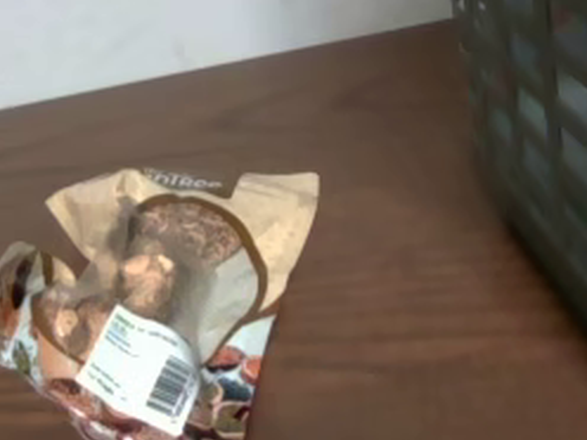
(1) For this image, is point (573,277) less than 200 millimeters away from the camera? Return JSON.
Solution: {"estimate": false}
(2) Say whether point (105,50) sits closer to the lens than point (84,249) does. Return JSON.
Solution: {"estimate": false}
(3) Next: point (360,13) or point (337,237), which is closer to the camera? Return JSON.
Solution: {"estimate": "point (337,237)"}
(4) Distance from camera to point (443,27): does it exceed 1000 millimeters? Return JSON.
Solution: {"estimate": false}
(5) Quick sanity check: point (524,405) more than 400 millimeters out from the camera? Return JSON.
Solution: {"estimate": false}
